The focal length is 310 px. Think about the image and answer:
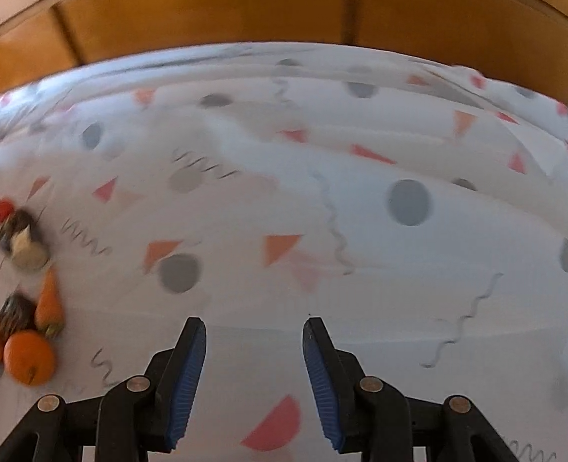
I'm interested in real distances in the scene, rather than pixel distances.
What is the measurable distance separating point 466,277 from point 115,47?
47.8 centimetres

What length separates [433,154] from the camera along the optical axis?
24.5 centimetres

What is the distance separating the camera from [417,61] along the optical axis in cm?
30.8

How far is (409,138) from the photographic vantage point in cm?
25.0

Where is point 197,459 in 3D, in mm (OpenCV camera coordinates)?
(-46, 128, 133)

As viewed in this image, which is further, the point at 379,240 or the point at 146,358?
the point at 379,240

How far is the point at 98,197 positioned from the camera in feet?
0.78

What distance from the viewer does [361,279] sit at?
0.19 metres

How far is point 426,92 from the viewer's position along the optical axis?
0.975 ft

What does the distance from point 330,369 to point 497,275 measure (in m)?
0.16

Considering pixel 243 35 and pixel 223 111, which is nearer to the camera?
pixel 223 111

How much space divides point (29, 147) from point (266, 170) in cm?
29.6

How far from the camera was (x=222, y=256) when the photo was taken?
204 mm

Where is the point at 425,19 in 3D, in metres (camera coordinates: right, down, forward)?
(0.173, -0.248, 0.271)

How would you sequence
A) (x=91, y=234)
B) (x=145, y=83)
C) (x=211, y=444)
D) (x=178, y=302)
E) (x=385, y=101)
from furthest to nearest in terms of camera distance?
(x=145, y=83) → (x=385, y=101) → (x=91, y=234) → (x=178, y=302) → (x=211, y=444)

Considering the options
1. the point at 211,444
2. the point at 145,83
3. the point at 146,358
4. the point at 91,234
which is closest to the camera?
the point at 211,444

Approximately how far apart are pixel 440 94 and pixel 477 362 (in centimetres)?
27.4

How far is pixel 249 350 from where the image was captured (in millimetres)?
170

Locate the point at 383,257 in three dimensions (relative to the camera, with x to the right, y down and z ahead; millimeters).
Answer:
(67, 17, 198)

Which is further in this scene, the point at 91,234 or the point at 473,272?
the point at 91,234

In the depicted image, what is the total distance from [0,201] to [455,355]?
1.337ft

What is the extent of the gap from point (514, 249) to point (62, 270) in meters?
0.34

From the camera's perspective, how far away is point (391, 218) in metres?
0.20
